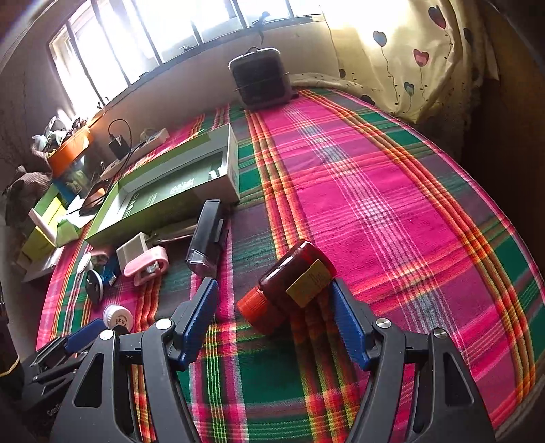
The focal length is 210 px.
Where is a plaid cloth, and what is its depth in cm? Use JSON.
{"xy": [421, 245], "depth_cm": 12.6}
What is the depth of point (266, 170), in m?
0.236
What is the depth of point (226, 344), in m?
0.124
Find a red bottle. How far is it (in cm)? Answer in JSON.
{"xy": [296, 279], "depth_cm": 11.1}
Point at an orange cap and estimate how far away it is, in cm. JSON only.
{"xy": [262, 314], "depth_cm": 11.0}
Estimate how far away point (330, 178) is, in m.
0.198
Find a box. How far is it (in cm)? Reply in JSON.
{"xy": [169, 189], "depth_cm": 27.9}
